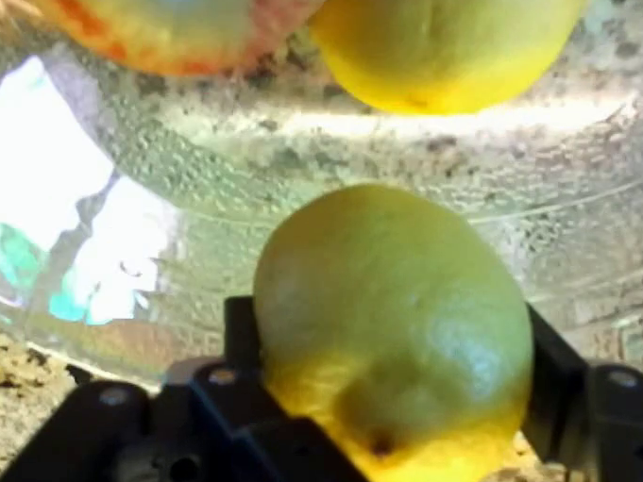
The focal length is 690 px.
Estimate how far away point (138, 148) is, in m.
0.246
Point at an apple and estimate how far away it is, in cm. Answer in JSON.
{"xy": [178, 8], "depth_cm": 14.7}
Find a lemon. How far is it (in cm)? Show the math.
Position in the image: (393, 315)
Edges: (274, 232), (515, 430)
Apparent span = sqrt((515 - 274)^2 + (430 - 232)^2) = 312 px
Real span: about 6.2 cm
Distance = focal length * real span / apparent span = 690 * 6.2 / 312 = 13.7 cm
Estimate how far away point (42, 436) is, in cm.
10.5
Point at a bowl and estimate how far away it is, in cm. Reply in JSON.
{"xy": [74, 185], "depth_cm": 22.9}
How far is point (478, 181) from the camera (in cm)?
26.7
